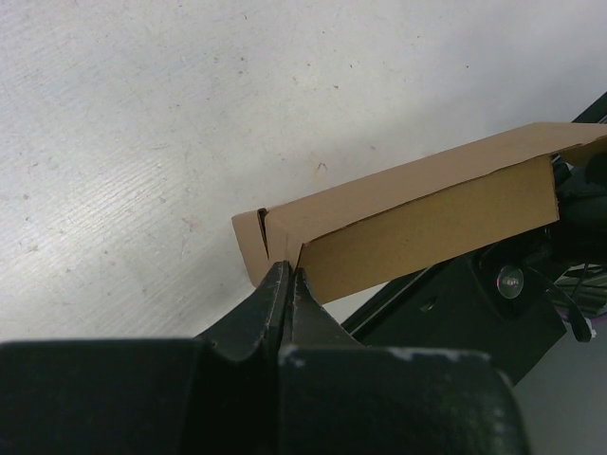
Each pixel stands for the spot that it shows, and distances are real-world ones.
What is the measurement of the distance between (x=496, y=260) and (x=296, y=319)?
28.4 centimetres

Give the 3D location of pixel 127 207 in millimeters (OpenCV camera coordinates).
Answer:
(-111, -16, 236)

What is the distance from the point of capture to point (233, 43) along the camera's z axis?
25.6 centimetres

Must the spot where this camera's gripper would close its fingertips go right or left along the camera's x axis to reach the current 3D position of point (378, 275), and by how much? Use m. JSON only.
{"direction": "right", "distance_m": 0.045}

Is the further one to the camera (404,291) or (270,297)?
(404,291)

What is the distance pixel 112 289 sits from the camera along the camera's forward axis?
0.234 metres

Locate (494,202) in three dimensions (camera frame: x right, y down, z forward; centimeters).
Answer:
(10.2, -1.5, 19.5)

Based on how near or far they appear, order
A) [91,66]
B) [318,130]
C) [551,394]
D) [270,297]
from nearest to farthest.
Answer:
[270,297]
[91,66]
[318,130]
[551,394]

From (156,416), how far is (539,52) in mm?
427

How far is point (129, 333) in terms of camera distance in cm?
23.7

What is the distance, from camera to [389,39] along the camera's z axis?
0.959 ft

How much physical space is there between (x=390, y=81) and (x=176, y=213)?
0.630 ft

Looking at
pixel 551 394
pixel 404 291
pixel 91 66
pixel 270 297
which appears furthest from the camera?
pixel 551 394

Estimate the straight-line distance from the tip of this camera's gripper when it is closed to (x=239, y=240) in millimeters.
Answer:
111

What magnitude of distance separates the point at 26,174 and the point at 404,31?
28.8 centimetres

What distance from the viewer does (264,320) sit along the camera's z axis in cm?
8.9

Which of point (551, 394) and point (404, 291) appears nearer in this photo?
point (404, 291)

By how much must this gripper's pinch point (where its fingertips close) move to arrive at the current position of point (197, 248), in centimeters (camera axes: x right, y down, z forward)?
(-6.4, -0.6, 10.0)

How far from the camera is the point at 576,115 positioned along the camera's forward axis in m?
0.356

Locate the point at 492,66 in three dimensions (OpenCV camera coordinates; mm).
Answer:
(168, -145, 324)

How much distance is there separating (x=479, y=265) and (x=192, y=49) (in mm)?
280

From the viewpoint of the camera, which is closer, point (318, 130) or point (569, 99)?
point (318, 130)

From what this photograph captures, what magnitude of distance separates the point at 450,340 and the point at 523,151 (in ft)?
0.601

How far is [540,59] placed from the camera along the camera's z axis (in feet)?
1.117

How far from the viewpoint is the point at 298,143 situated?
27.1 cm

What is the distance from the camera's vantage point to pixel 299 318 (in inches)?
3.55

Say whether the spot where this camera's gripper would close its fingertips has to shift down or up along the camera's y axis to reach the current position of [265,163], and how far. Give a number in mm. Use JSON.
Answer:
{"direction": "up", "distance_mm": 65}
